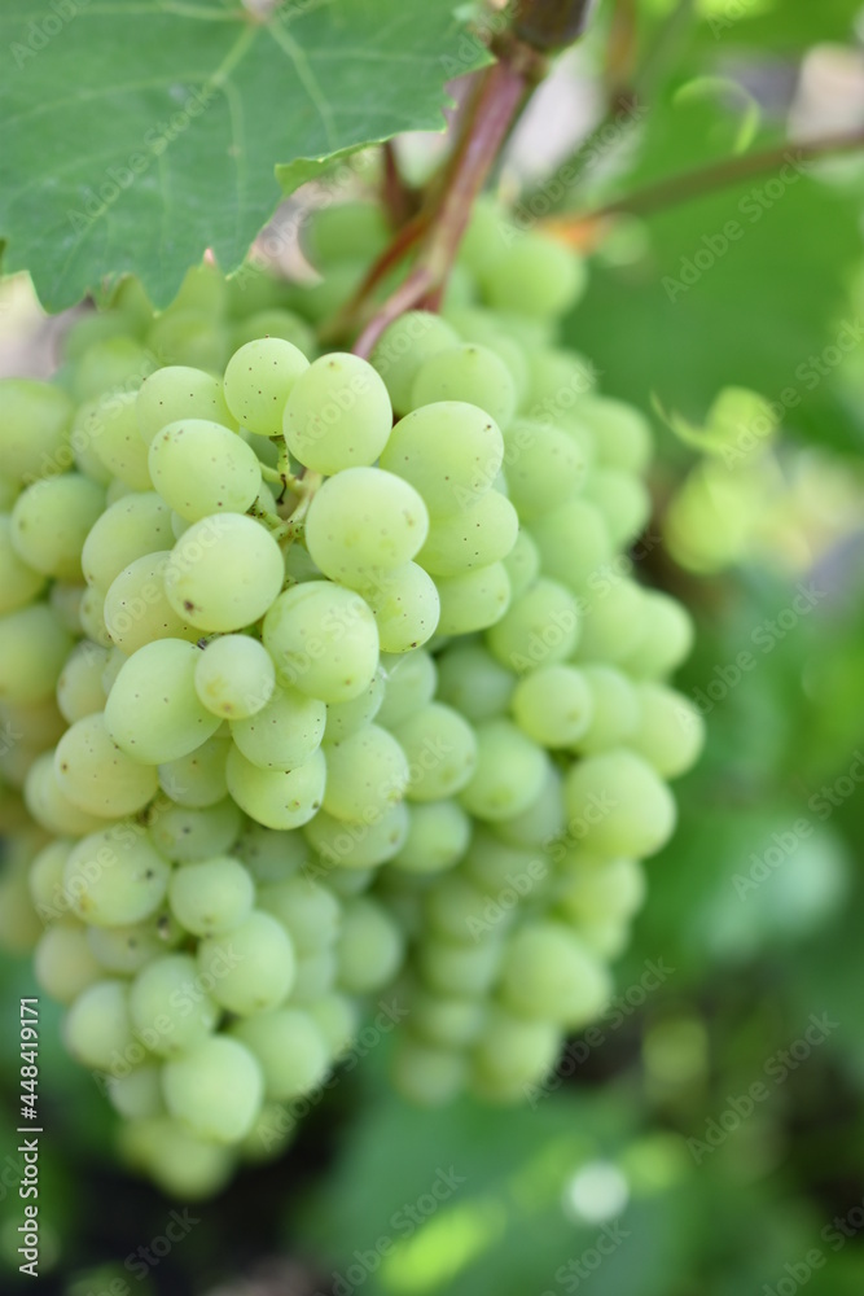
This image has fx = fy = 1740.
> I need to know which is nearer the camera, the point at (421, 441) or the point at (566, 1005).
The point at (421, 441)
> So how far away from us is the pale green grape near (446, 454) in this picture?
Around 24.3 cm
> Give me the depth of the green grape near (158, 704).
Around 23.9 cm
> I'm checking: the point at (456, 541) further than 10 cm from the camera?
Yes
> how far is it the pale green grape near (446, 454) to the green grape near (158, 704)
Around 5.3 cm
